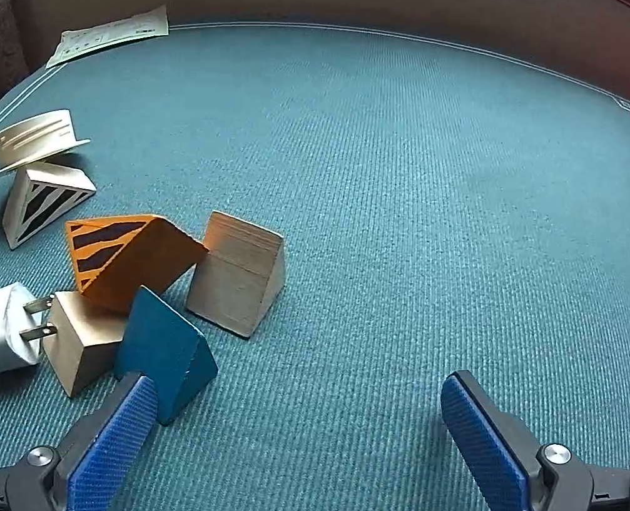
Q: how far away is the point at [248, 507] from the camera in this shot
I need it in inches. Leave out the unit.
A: 3.8
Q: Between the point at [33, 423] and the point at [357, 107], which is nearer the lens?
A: point at [33, 423]
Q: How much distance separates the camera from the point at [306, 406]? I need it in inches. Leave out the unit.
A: 4.7
